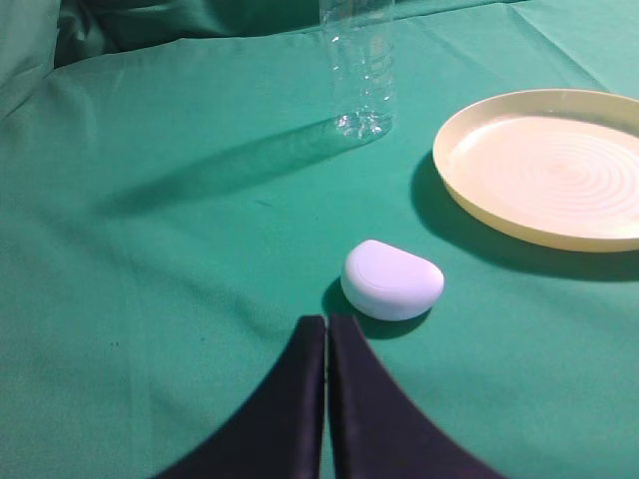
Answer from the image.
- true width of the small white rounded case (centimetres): 6
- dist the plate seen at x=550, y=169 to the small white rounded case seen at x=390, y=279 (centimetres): 17
